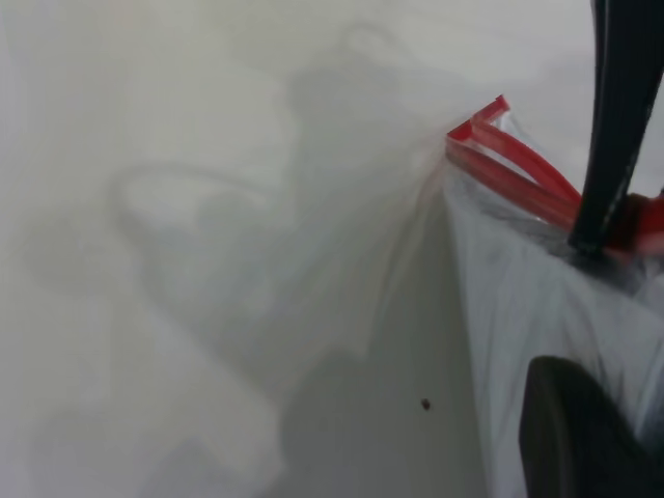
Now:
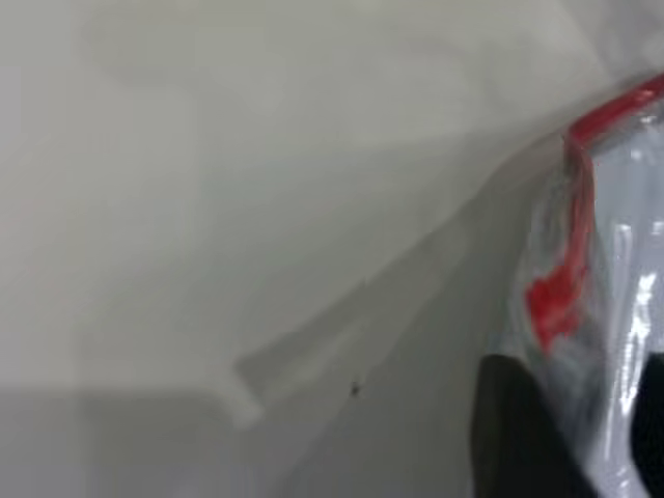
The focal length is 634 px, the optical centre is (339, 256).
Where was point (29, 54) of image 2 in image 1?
out of view
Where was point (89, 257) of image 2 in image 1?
out of view
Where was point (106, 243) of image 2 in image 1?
out of view
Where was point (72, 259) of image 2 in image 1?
out of view
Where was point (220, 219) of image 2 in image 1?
out of view
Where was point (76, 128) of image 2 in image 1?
out of view
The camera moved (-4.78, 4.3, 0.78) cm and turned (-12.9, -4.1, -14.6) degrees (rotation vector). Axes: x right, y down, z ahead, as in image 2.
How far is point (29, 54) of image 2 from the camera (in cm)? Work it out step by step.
Match in image 1: out of view, so can't triangulate
Depth by eye ≈ 18.5 cm
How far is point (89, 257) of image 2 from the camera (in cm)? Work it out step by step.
Match in image 1: out of view, so can't triangulate
Depth by eye ≈ 17.6 cm
